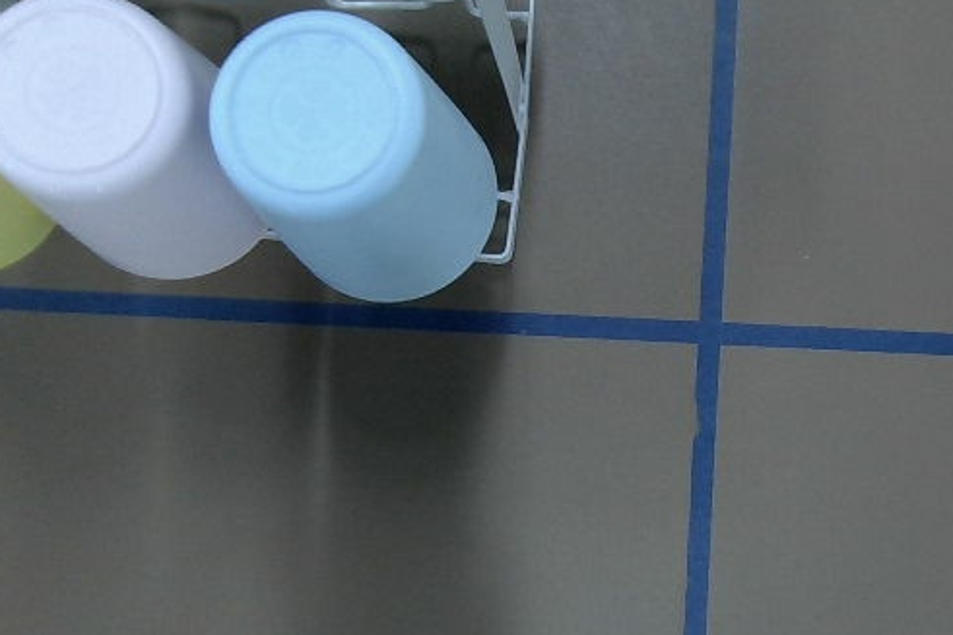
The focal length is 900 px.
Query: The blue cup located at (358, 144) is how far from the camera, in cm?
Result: Looks like 23.1cm.
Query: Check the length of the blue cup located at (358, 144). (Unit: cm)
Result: Probably 9.6cm.
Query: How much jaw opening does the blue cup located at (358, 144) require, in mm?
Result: Probably around 60mm.
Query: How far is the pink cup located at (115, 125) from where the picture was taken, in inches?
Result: I'd say 9.2in.
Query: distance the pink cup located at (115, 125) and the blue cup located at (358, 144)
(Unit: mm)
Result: About 64mm, straight-line.
